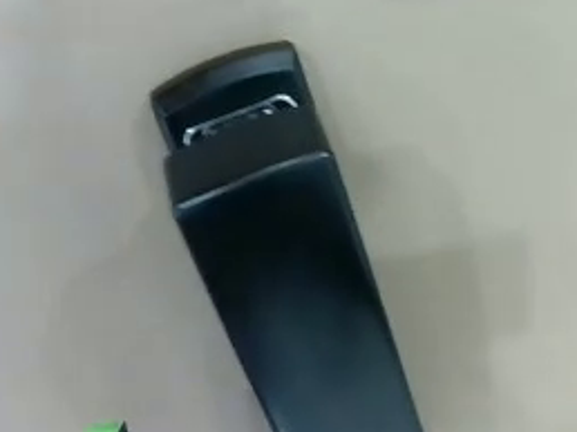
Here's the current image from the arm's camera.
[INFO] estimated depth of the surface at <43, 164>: 174 millimetres
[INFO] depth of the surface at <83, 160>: 175 millimetres
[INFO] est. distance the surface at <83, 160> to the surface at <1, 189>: 21 millimetres
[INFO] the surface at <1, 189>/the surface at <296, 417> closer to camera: the surface at <296, 417>
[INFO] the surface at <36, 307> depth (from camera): 186 millimetres
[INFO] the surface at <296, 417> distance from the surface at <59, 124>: 81 millimetres
